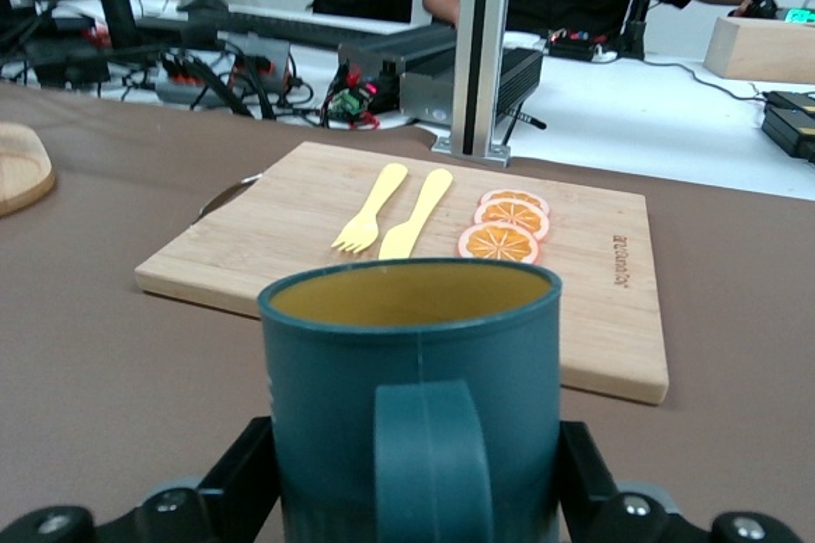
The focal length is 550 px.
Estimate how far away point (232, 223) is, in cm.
39.6
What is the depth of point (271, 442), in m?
0.14
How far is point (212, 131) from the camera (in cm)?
59.4
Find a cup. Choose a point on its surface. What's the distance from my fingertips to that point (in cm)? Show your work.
Where the fingertips would meet: pixel (419, 458), depth ≈ 16.4 cm
Cup: pixel (415, 387), depth ≈ 10.8 cm
Forward = object depth - fingertip depth = 10.8 - 16.4 = -5.6 cm
Right of the fingertips ≈ 0.3 cm
Down from the fingertips ≈ -3.5 cm
Distance = √(forward² + right² + down²) = √((-5.6)² + 0.3² + (-3.5)²) = 6.6 cm
